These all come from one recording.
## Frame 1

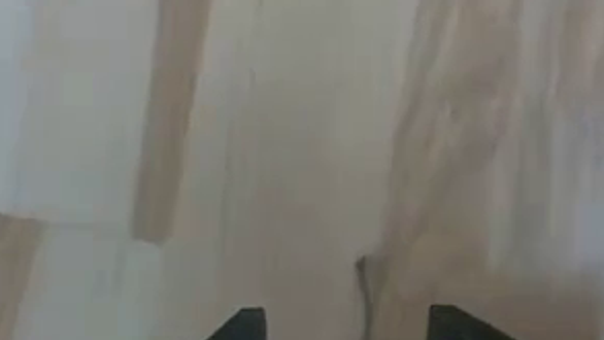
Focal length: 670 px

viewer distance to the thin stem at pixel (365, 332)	5.2 in
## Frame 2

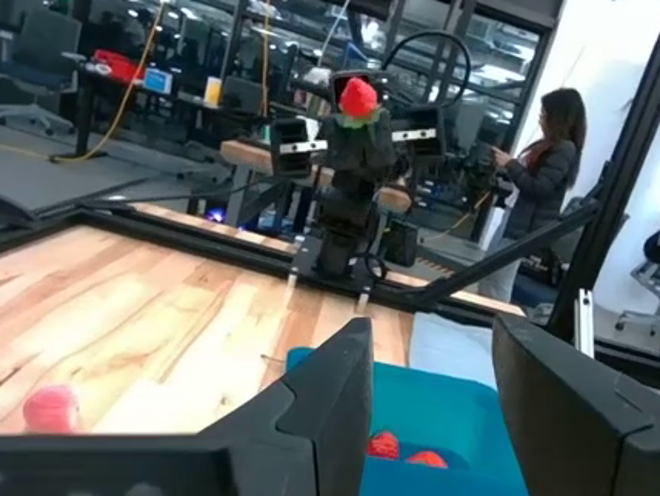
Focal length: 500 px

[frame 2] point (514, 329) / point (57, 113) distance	192.2 in
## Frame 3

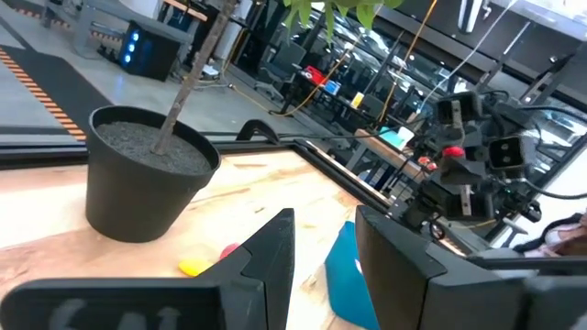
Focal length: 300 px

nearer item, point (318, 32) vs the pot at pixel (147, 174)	The pot at pixel (147, 174)
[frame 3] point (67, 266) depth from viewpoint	9.3 in
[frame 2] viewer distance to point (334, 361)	3.2 in
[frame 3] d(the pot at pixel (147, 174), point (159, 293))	9.0 in
